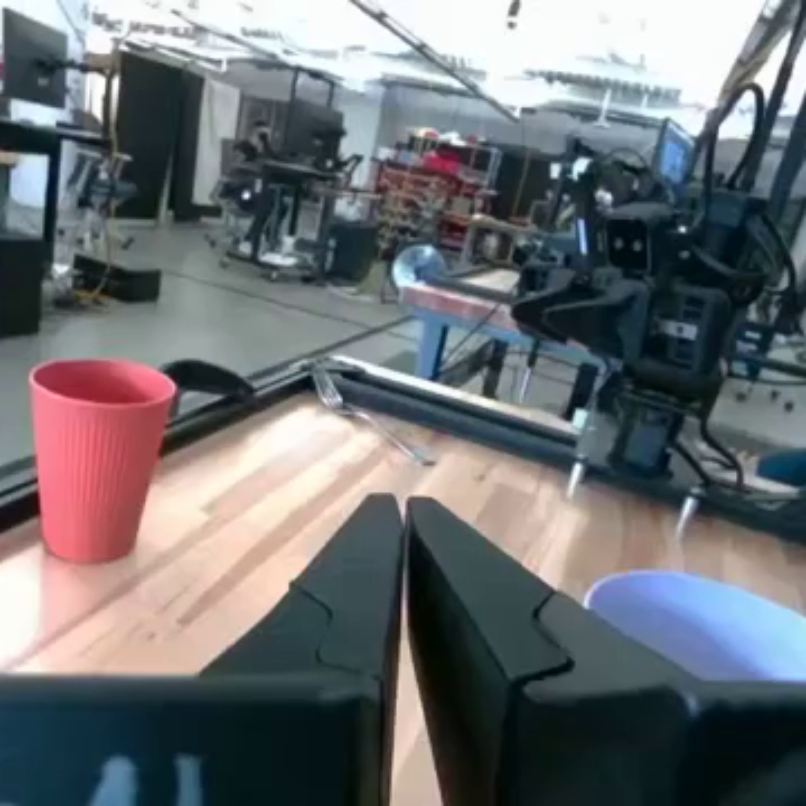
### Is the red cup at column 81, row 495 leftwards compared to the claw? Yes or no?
Yes

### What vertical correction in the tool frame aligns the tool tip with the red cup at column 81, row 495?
Down by 13.6 centimetres

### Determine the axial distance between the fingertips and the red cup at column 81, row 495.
28.3 centimetres

